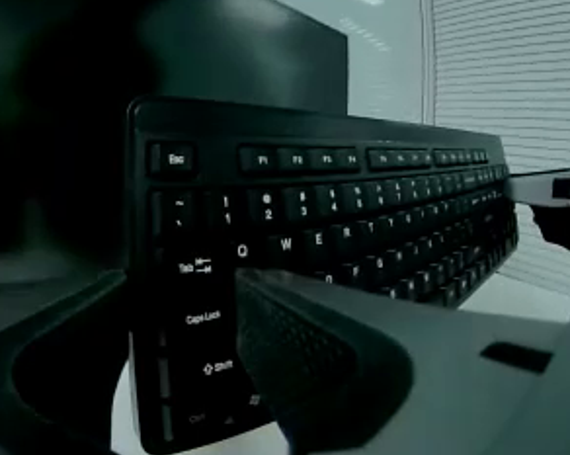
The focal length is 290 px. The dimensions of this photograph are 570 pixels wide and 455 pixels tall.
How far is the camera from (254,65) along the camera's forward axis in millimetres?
330

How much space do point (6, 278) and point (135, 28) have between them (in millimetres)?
269

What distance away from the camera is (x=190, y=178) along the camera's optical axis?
0.098 meters

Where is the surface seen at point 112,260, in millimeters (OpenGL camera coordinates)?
(-164, -42, -265)

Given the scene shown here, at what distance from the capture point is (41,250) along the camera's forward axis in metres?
0.211

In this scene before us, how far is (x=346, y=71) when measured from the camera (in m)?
0.484

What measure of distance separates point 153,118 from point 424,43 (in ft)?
3.303

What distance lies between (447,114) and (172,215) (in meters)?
0.973

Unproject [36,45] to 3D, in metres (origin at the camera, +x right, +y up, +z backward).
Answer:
(-0.199, 0.139, -0.149)

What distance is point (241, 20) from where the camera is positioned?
29.6 centimetres

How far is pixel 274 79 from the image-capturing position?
1.180 ft

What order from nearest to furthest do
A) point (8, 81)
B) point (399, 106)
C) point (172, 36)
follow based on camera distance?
point (8, 81), point (172, 36), point (399, 106)

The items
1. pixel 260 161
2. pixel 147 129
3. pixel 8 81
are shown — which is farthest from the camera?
pixel 8 81

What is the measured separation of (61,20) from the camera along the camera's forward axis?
15.5 centimetres

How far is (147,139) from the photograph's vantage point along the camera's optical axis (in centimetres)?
9.0

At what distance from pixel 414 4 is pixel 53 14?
3.263ft

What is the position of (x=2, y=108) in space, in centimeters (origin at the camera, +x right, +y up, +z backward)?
(-22.0, 8.0, -14.9)

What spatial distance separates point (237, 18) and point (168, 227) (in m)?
0.316

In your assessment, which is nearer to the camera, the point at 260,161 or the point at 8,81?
the point at 260,161

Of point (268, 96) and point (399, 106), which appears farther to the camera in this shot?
point (399, 106)

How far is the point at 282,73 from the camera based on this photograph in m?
0.368

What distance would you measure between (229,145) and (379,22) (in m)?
0.806

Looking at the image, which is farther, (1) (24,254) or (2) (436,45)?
(2) (436,45)
